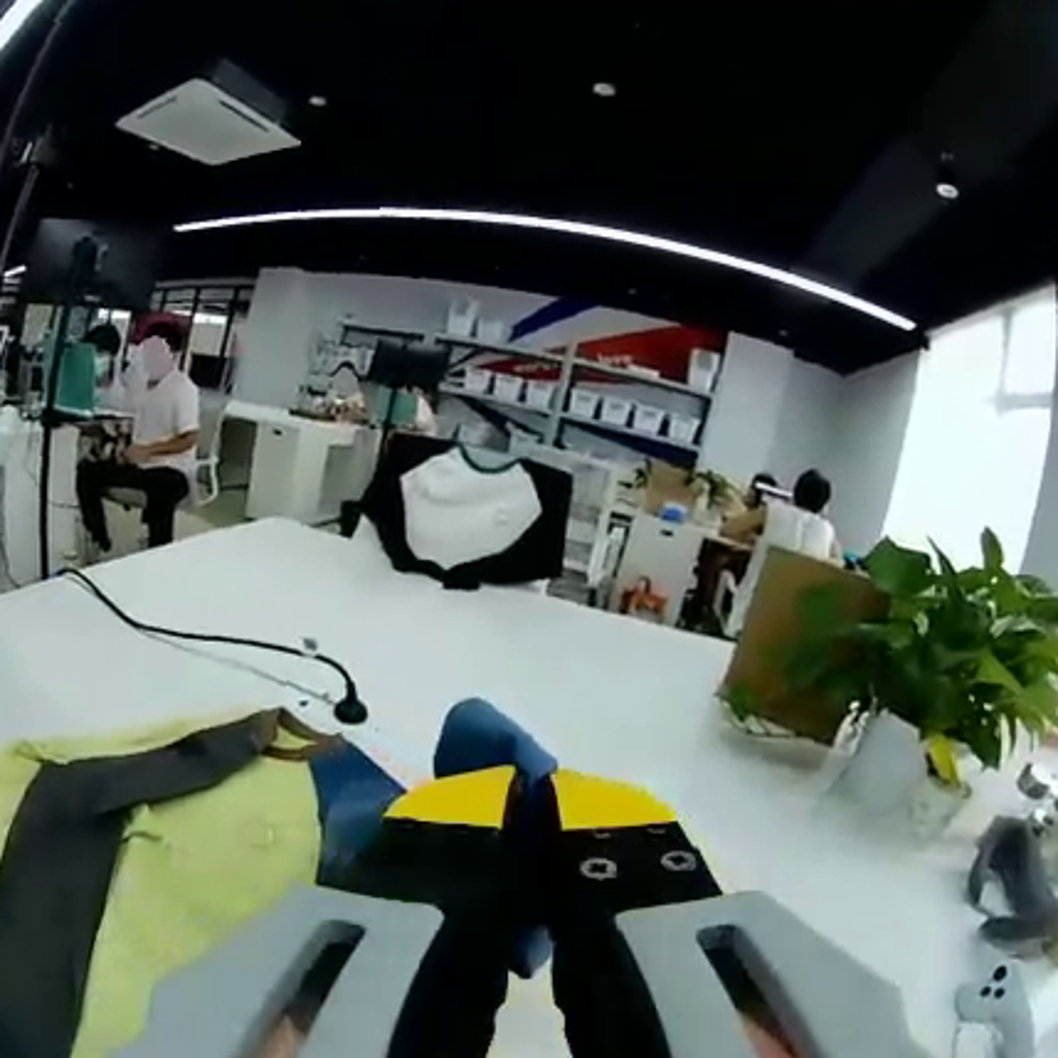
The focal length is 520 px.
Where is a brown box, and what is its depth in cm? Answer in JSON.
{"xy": [760, 664], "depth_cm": 72.1}
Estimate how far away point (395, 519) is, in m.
1.118
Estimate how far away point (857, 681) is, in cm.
50.0
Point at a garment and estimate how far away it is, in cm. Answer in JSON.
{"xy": [464, 509], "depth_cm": 114.4}
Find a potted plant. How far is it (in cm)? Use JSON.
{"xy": [963, 672], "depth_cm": 39.2}
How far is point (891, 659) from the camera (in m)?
0.447
